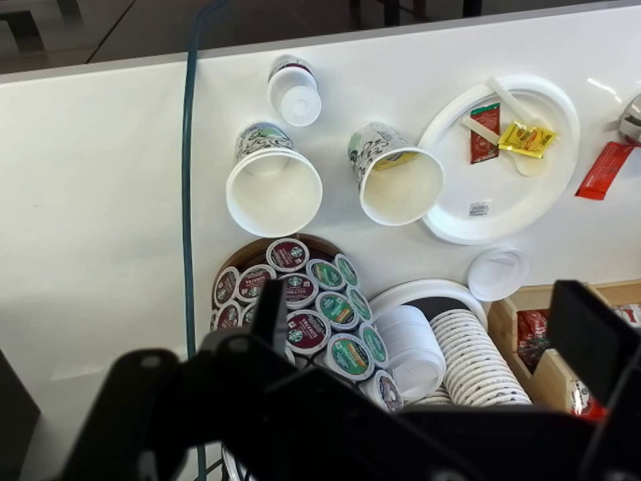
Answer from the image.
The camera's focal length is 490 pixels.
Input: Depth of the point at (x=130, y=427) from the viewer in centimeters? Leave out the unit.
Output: 8.8
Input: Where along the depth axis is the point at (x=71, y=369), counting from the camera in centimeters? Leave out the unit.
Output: 68.8
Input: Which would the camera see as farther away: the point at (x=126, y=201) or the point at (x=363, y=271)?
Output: point at (x=363, y=271)
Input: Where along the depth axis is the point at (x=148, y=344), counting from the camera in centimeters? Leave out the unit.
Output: 69.0
